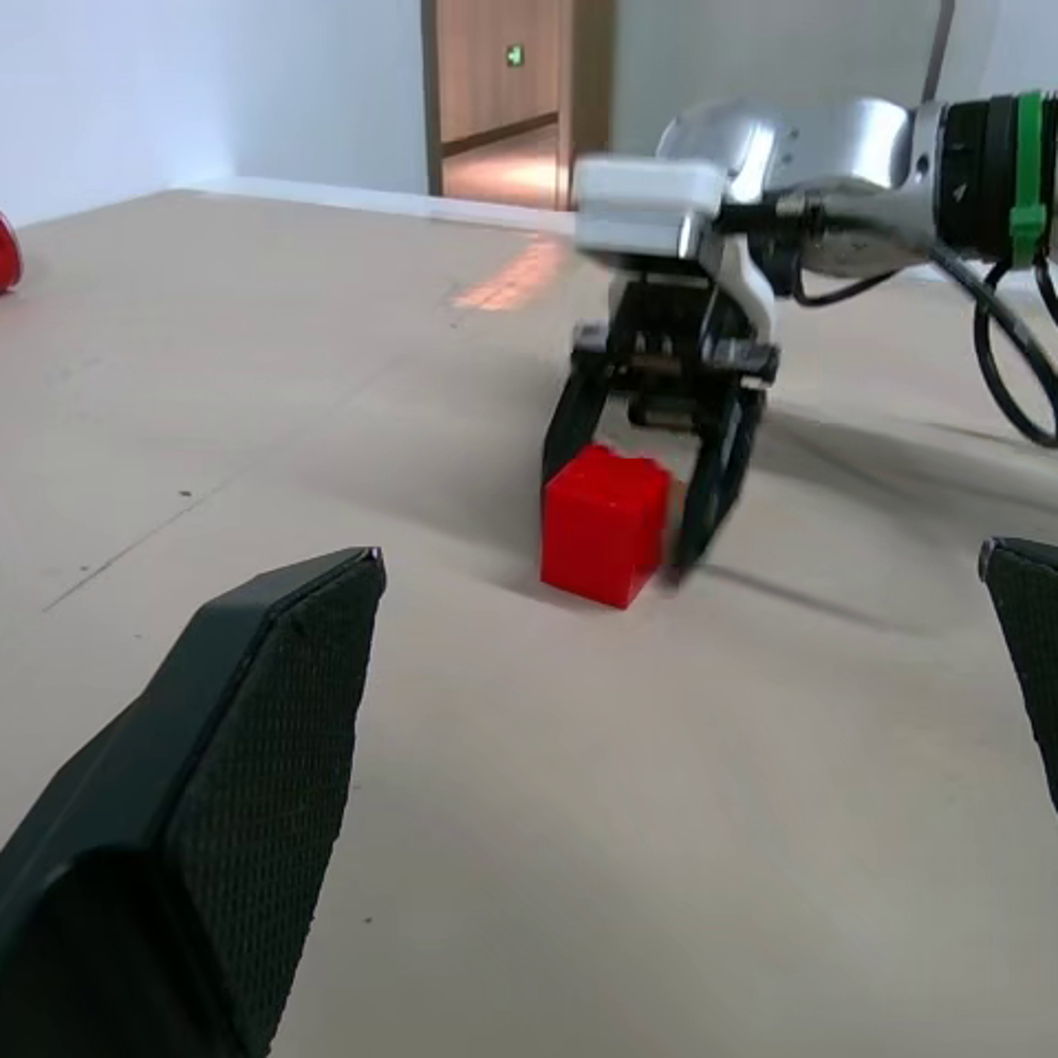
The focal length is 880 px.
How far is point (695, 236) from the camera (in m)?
0.261
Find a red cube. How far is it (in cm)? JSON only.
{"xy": [605, 505], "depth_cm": 26.5}
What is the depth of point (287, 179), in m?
0.913
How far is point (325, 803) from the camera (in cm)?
8.2
